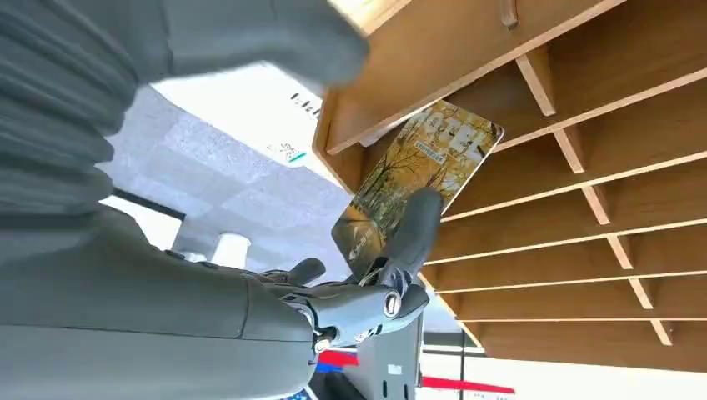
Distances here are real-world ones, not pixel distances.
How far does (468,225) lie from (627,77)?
0.291 ft

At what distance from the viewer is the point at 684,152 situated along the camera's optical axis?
10.3 cm

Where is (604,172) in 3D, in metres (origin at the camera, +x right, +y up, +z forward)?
(0.081, 0.010, 0.116)

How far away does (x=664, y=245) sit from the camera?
0.438ft

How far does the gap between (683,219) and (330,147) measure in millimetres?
128

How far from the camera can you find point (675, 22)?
3.94 inches

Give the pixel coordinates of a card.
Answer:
[418, 178]

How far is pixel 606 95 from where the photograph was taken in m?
0.10

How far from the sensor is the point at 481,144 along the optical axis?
128 mm

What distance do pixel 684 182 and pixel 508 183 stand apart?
54 mm

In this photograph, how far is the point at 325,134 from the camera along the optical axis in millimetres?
166

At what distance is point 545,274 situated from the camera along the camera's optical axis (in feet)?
0.53

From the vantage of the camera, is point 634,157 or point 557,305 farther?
point 557,305

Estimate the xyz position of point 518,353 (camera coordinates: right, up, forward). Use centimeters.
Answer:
(9.0, -8.3, 19.8)

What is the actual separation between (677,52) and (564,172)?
0.04 metres

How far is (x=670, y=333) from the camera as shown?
15.4 cm

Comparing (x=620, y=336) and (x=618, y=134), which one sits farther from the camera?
(x=620, y=336)
